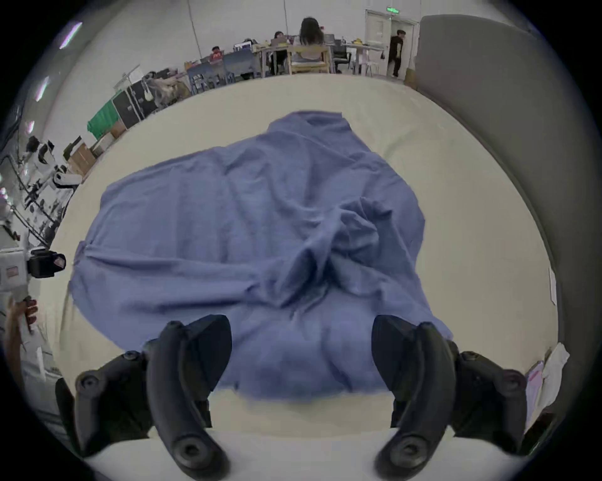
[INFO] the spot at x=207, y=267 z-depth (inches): 5.3
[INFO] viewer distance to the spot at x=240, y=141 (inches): 11.5
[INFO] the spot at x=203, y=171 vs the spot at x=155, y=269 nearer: spot at x=155, y=269
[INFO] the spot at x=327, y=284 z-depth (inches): 6.5
